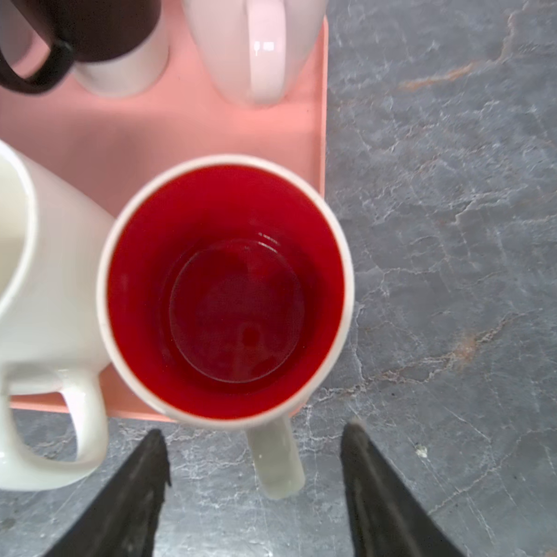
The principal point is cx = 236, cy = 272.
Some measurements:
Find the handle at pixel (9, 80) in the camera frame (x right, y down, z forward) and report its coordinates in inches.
(-4.4, -3.2, 5.7)

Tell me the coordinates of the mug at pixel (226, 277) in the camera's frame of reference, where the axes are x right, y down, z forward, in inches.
(-0.6, 0.2, 7.0)

